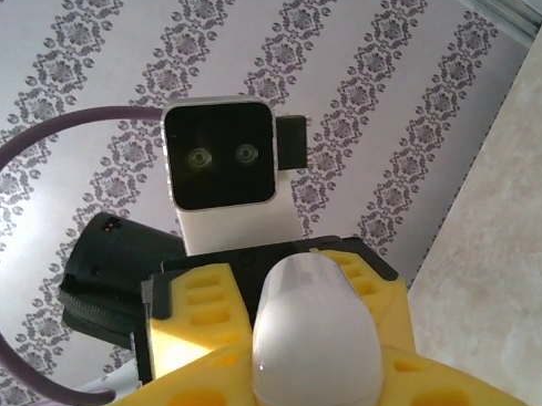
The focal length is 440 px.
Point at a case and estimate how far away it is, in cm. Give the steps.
Location: (316, 343)
Opposite edges: (252, 358), (381, 358)
Size in the image = 381 − 252 = 129 px
Actual size ≈ 2.3 cm
Depth = focal length × actual size / size in the image = 440 × 2.3 / 129 = 7.8 cm
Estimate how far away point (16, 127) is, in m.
0.618
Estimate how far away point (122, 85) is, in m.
0.642
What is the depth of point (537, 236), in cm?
48.9
